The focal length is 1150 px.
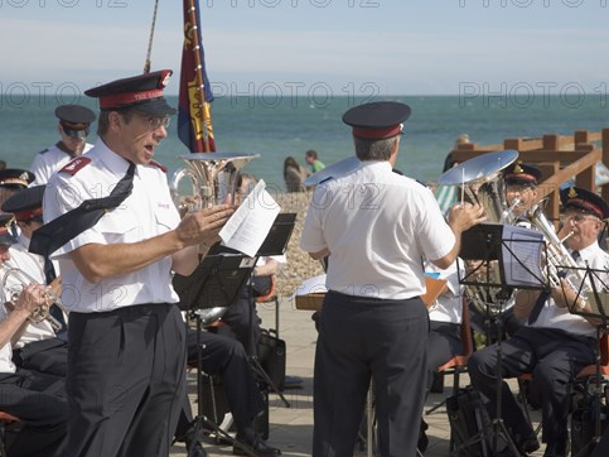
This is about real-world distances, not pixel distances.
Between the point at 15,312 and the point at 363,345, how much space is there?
191 centimetres

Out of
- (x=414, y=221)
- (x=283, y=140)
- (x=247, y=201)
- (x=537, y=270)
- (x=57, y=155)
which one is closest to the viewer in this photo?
(x=247, y=201)

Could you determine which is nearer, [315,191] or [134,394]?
[134,394]

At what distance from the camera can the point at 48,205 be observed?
4.35 m

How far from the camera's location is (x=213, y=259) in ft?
21.3

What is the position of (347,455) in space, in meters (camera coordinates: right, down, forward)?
(0.20, 1.07, 5.39)

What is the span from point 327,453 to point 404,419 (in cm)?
43

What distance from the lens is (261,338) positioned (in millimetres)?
8625

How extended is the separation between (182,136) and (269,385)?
6.35 feet

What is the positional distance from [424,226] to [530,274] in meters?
1.24

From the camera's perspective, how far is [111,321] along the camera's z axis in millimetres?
4302

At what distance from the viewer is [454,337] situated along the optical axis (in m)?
7.37

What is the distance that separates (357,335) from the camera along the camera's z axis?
5.19 meters

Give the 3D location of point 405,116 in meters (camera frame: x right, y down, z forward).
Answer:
(0.46, -0.51, 5.21)

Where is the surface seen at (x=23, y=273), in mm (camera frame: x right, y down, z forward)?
(-1631, 260, 6683)

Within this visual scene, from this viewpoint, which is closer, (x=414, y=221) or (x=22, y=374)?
(x=414, y=221)

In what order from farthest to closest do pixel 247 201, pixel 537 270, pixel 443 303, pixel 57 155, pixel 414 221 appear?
1. pixel 57 155
2. pixel 443 303
3. pixel 537 270
4. pixel 414 221
5. pixel 247 201

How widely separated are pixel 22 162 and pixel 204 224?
158 feet

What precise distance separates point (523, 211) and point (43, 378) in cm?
310

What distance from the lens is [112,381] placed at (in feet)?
14.0

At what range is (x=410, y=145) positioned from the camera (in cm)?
6152

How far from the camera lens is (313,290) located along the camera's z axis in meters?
6.60

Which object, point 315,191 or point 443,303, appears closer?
point 315,191
